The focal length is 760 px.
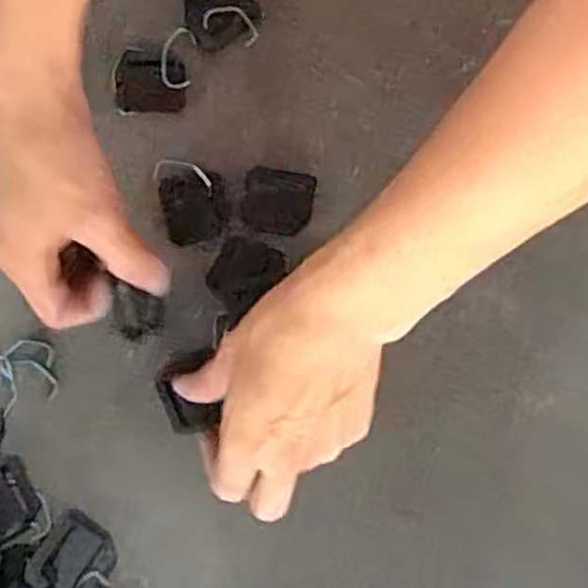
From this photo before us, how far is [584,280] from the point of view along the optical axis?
1.247 ft

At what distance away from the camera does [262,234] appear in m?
0.41

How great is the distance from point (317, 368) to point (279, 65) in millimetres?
189

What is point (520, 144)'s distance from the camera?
240 millimetres

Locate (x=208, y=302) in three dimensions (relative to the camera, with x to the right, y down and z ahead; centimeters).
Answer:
(-4.6, 0.4, 40.5)

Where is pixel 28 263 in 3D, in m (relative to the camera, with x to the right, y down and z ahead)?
(-0.116, -0.013, 0.329)

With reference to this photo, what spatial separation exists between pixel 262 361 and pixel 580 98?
161mm

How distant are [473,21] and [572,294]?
16.4cm

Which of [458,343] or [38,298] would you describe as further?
[458,343]

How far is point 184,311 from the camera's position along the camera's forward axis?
1.327 ft

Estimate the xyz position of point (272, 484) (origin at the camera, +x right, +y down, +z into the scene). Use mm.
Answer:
(-10, 85, 351)

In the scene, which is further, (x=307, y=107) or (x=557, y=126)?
(x=307, y=107)

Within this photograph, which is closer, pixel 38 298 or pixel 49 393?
pixel 38 298

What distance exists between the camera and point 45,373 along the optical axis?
1.326ft

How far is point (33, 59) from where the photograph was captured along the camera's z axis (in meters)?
0.29

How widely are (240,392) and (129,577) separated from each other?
0.13m

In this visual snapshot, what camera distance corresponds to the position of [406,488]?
15.87 inches

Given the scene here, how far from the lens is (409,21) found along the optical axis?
0.42m

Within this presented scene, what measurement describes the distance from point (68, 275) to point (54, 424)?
97mm

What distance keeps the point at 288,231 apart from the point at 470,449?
149 millimetres

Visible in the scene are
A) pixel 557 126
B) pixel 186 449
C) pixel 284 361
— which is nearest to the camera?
pixel 557 126

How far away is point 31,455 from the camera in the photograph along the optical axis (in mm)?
399

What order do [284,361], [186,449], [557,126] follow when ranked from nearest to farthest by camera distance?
[557,126] < [284,361] < [186,449]
